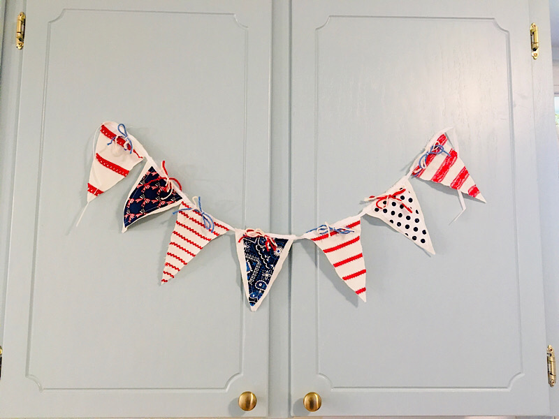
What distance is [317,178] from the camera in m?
1.09

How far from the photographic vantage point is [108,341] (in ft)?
3.38

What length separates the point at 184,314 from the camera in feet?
3.43

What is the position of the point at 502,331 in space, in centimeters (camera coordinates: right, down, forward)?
(51, 28, 106)

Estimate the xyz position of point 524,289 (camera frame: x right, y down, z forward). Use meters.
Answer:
(0.57, 0.19, 1.07)

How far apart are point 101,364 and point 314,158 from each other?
26.5 inches

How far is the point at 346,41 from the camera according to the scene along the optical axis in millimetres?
1126

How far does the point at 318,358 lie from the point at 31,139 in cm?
84

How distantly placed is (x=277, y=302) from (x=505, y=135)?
68cm

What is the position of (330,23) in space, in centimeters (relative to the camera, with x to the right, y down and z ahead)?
(12, -46, 113)

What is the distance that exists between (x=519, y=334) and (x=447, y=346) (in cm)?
17

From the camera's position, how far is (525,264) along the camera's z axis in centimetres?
108

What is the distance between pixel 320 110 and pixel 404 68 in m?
0.23

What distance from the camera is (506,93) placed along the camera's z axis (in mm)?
1127

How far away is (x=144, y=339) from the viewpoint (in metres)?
1.03

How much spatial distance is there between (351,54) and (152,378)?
2.93 ft

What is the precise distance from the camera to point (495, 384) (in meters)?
1.04

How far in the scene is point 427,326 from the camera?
1.05 metres
